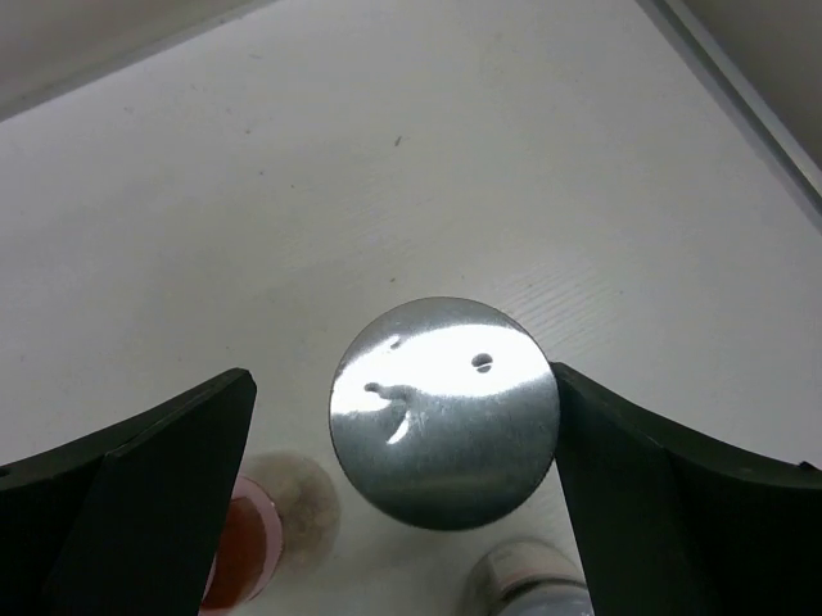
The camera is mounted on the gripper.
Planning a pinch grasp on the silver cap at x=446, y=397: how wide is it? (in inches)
about 2.2 in
